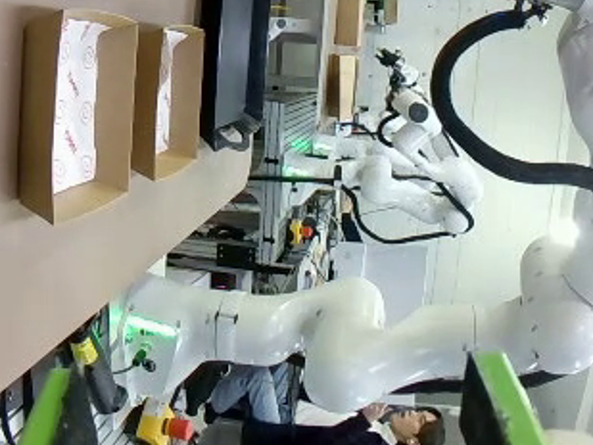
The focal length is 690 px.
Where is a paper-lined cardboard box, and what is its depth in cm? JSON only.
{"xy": [152, 127], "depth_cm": 61.4}
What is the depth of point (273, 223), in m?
2.668
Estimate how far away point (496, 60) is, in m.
4.872
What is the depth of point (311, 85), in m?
2.772
